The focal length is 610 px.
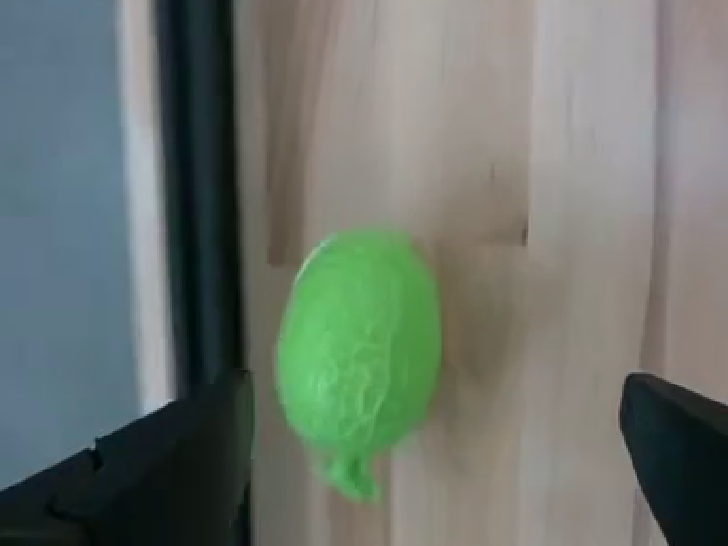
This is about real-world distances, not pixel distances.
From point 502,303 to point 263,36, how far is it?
11.8 centimetres

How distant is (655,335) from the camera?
7.53 inches

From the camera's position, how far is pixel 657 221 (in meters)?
0.187

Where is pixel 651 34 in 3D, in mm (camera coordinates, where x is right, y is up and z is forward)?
(86, 71, 181)

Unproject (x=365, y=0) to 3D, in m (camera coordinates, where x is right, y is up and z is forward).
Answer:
(0.001, 0.087, 0.197)

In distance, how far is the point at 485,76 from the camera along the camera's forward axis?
0.632 ft

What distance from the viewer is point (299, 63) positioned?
204 mm

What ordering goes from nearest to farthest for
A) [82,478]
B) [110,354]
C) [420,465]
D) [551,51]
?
[82,478] → [551,51] → [420,465] → [110,354]

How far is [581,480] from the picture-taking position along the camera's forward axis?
20.2 cm

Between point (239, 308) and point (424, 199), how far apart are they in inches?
2.99

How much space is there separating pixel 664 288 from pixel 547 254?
3.8cm

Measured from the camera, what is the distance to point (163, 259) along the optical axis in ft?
0.681

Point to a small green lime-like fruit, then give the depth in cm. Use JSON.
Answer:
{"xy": [356, 356], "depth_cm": 16.2}

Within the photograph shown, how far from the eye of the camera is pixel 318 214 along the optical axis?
209mm

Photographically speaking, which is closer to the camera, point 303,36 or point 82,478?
point 82,478

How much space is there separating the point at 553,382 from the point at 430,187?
7.6cm

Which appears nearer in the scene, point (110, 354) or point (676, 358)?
point (676, 358)

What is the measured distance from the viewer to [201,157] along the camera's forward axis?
0.197 m
